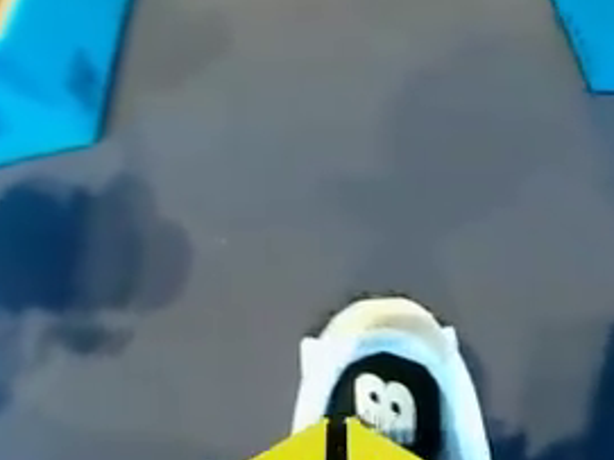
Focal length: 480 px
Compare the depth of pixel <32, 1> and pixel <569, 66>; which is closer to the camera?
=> Pixel <32, 1>.
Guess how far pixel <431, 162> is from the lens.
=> 0.326m.
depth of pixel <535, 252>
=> 0.296m.
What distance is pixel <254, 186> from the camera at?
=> 0.339m.
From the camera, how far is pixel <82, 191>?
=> 0.360m.
